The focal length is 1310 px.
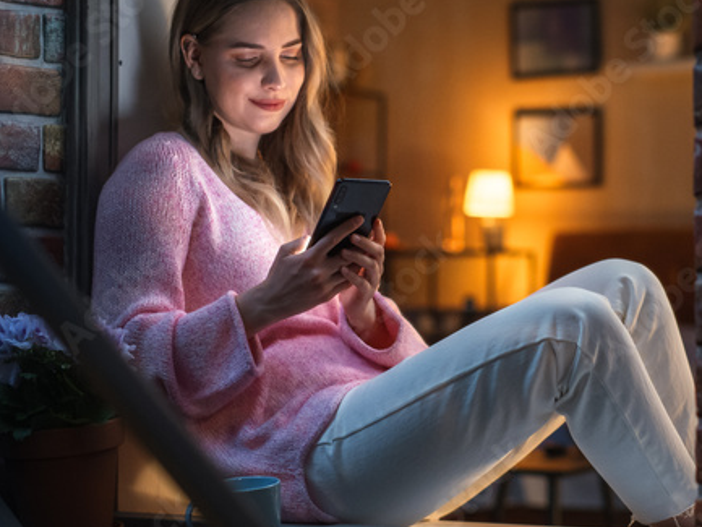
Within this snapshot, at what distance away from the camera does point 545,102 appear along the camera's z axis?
7.09 metres

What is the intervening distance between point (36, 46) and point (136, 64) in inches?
8.4

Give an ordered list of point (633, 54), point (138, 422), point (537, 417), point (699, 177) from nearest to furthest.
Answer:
point (138, 422) → point (699, 177) → point (537, 417) → point (633, 54)

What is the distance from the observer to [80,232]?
223cm

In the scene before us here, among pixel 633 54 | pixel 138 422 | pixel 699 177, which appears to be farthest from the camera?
pixel 633 54

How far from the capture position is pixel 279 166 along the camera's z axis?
2.50 meters

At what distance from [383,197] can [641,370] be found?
19.3 inches

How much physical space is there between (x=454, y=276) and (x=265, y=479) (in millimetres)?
5457

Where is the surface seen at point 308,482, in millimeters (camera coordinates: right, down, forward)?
(-63, 335, 2037)

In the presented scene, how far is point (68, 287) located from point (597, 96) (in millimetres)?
6021

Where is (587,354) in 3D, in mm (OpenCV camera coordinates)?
(327, 126, 1790)

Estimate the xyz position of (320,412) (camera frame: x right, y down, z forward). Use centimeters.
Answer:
(-5, 23, 204)

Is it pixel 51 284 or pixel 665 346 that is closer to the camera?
pixel 51 284

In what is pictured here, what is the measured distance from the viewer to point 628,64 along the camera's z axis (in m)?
6.77

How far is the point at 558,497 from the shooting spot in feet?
13.2

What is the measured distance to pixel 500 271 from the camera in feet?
23.3

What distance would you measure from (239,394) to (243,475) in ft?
0.41

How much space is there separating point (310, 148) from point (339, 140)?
16.0 feet

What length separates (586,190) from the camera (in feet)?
22.7

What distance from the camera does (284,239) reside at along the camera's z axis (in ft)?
7.72

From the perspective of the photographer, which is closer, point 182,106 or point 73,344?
point 73,344

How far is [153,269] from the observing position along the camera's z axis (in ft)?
6.79
